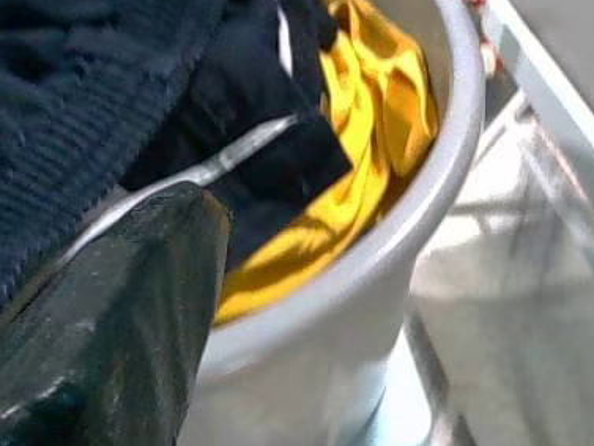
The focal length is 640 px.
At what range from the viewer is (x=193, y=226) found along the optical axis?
91mm

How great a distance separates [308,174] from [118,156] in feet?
0.27

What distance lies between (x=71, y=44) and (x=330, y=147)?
108mm

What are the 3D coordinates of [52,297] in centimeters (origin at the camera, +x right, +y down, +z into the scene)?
(-2.5, 0.8, 7.1)

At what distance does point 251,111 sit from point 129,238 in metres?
0.19

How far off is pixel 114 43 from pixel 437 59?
152 mm

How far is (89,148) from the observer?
9.08 inches

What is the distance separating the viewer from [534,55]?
524 millimetres

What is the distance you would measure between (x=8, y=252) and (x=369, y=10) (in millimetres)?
243

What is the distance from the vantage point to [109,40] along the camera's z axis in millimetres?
244

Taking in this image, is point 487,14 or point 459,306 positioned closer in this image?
point 487,14

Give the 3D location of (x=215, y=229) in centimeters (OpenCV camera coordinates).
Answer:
(-1.3, 0.1, 10.2)

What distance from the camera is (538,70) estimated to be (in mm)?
516

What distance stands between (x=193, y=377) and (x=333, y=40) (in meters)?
0.29

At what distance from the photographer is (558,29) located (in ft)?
1.78

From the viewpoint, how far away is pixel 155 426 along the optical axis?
8.0 cm

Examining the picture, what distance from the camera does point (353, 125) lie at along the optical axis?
1.099ft

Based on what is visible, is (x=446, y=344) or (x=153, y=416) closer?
(x=153, y=416)

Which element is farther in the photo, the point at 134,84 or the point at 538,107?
the point at 538,107

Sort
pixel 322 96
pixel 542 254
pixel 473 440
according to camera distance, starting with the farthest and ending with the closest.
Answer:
pixel 542 254 > pixel 473 440 > pixel 322 96

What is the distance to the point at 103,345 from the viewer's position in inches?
2.58

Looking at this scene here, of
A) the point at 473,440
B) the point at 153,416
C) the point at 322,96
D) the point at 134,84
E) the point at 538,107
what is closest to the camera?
the point at 153,416

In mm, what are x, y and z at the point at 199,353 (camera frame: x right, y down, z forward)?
(-14, 19, 99)
